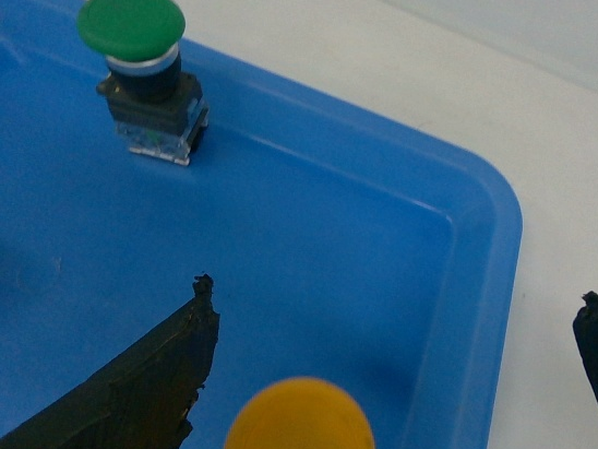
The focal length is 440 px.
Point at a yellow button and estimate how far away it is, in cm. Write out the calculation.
Position in the image: (298, 424)
Endpoints: (235, 420), (367, 420)
Apparent size = 367 − 235 = 132 px
Real size ≈ 3.3 cm
Depth = focal length × real size ÷ apparent size = 440 × 3.3 ÷ 132 = 11.0 cm
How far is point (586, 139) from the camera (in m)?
0.293
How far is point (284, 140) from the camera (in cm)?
23.6
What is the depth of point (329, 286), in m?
0.208
